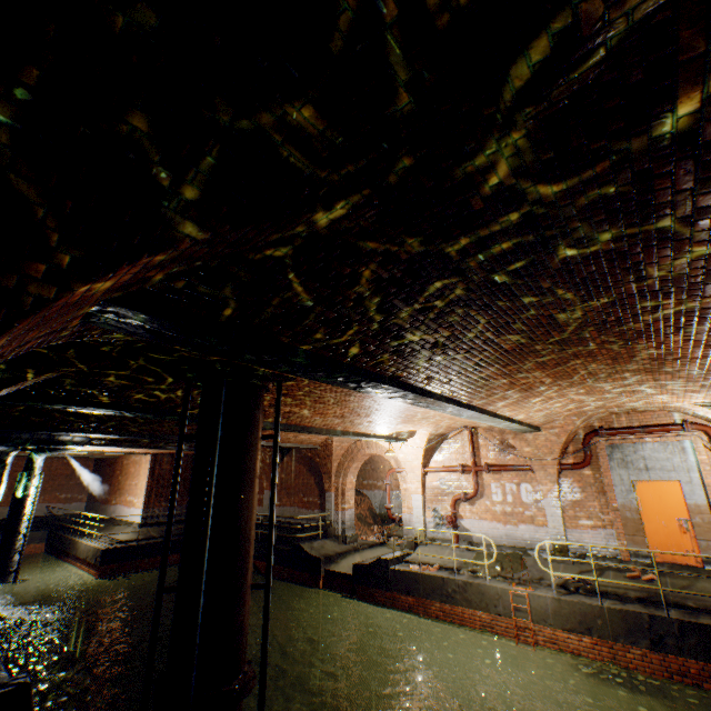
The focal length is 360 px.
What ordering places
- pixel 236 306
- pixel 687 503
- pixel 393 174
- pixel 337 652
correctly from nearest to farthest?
pixel 393 174 → pixel 236 306 → pixel 687 503 → pixel 337 652

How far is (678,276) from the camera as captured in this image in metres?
3.10

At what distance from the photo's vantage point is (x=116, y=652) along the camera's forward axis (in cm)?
1566

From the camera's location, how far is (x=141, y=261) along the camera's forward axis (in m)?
2.08

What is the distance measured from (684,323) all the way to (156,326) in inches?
219

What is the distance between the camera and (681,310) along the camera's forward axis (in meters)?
3.75

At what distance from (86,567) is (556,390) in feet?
71.6

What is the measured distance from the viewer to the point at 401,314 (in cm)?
374

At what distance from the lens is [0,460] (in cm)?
1184

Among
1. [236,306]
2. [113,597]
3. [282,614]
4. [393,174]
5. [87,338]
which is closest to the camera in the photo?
[393,174]

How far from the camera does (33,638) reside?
1800 cm

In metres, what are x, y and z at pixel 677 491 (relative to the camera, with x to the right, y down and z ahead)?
(8.87, 3.75, 9.80)

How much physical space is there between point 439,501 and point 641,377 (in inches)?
370

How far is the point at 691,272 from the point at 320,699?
16.6 m

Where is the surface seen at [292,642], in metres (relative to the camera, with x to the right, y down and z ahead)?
(-2.53, 11.58, 14.34)

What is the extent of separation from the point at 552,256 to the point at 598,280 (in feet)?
2.40

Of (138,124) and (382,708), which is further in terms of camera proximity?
(382,708)

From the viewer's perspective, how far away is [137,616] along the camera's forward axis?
16656 millimetres

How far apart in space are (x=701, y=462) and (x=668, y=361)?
21.5ft

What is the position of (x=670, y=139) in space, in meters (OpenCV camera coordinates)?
(1.62, -1.11, 1.83)

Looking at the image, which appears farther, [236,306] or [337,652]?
[337,652]

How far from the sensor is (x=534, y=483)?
12.1 metres

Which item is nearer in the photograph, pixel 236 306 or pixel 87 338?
pixel 236 306
